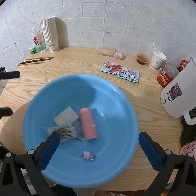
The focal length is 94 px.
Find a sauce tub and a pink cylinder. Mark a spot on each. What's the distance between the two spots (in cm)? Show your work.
Sauce tub: at (142, 59), depth ≈ 36.7 cm
Pink cylinder: at (88, 124), depth ≈ 23.6 cm
Offset across the image ≈ 35.0 cm
Depth offset = 36.7 − 23.6 = 13.1 cm
Distance = √(offset across the image² + depth offset²) = √(35.0² + 13.1²) = 37.4 cm
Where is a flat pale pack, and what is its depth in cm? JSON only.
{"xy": [65, 116], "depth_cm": 23.9}
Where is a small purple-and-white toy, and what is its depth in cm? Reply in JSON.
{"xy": [87, 156], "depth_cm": 20.3}
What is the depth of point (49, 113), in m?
0.243
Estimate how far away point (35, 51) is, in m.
0.418
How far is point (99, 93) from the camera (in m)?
0.232
